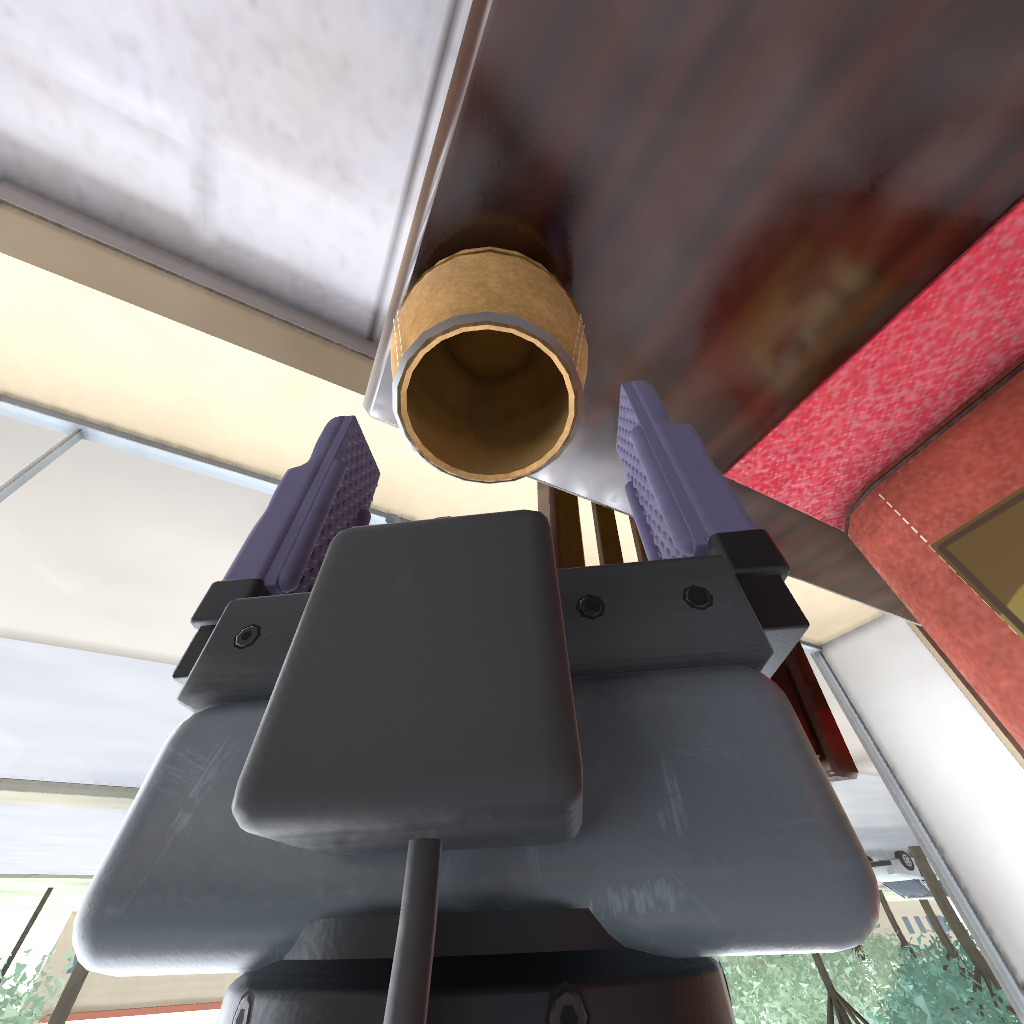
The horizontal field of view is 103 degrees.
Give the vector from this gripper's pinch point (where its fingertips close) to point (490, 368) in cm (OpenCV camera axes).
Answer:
(-0.4, -5.1, 7.8)

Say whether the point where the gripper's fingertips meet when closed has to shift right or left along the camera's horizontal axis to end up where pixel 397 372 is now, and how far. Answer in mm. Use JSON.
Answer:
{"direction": "left", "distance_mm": 34}

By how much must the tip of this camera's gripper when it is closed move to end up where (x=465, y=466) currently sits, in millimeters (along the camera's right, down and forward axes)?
(-13, 10, 33)

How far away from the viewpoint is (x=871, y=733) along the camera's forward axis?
1.412m

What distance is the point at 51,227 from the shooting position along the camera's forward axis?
744 mm

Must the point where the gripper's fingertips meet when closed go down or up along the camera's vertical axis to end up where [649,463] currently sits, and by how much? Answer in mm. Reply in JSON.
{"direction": "down", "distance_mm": 17}

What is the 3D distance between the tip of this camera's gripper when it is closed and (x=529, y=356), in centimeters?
9.5

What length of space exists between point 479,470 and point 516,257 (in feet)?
0.291

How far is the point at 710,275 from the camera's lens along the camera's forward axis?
0.210 metres

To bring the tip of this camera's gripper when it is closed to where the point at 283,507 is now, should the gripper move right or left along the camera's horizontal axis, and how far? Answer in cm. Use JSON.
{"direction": "left", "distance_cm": 5.6}

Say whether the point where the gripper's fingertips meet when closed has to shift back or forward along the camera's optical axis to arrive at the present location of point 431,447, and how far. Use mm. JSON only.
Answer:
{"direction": "forward", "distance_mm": 26}

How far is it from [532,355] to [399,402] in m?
0.100

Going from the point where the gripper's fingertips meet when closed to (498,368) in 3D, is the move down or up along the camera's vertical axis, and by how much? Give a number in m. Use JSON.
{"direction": "up", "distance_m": 0.051}

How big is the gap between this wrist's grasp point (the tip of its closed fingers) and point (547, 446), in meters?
0.037

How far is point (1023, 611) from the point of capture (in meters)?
0.217

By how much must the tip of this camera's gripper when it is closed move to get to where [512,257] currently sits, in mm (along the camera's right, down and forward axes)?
(8, -72, 10)

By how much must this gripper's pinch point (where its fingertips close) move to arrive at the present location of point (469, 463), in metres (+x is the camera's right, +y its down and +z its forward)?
(-0.012, 0.008, 0.037)

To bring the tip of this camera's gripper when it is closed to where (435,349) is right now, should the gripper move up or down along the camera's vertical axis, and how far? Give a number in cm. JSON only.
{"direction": "up", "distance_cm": 5.6}

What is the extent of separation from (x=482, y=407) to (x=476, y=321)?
9.7cm

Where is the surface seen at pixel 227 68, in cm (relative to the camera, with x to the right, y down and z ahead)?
(-46.4, -72.3, 66.7)
